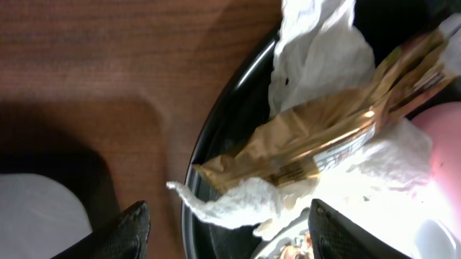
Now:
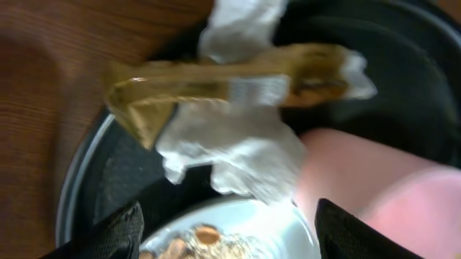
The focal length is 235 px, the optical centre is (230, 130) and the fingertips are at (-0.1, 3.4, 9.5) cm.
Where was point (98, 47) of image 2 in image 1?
[182, 84]
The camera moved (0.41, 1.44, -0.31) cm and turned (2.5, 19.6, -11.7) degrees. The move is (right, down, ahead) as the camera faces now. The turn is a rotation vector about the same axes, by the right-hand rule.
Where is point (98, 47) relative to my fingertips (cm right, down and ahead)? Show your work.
In image 1: (182, 84)
Lens distortion: small
Without the rotation = (182, 84) rotated by (-2.5, -19.6, 11.7) degrees = (101, 70)
Shift in y = 70 - 47 = 23 px
Pixels from centre = 70 - 130 = -60 px
Depth = (focal length * move down - pixels from centre * move ahead) / shift = (235 * 1.44 - (-60) * (-0.31)) / 23 = (338.4 - 18.6) / 23 = 319.8 / 23 = 13.9 cm
Right of the camera = (x - centre x) * depth / focal length = (98 - 230) * 13.9 / 235 = -7.8 cm
Down from the camera = (y - centre y) * depth / focal length = (47 - 130) * 13.9 / 235 = -4.9 cm
From the fingertips = (right, down, depth) - fingertips = (-7.8, -4.9, 13.9) - (-0.1, 3.4, 9.5) = (-7.7, -8.3, 4.4) cm
Between the fingers? no
